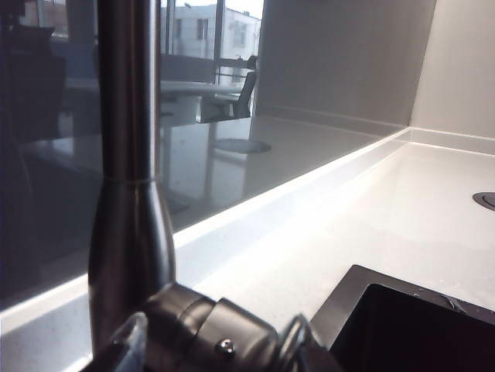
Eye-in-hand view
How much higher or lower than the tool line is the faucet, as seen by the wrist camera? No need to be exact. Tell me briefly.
Around 4 cm down, I think.
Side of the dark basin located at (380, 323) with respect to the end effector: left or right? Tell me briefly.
Right, as far as I can tell.
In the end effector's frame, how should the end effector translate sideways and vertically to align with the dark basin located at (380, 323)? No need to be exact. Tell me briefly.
The gripper should go 13 cm right and 21 cm down.
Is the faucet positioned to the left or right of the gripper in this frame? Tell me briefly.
left
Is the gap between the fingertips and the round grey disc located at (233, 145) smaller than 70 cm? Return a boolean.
True
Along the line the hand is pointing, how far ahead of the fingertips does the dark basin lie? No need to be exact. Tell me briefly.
18 cm along the approach axis.
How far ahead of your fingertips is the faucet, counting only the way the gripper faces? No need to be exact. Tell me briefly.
It's 3 cm.
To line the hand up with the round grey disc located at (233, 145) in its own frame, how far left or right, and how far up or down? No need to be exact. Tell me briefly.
You'd move 2 cm left and 7 cm down.
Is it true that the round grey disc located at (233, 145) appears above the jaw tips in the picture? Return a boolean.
True.
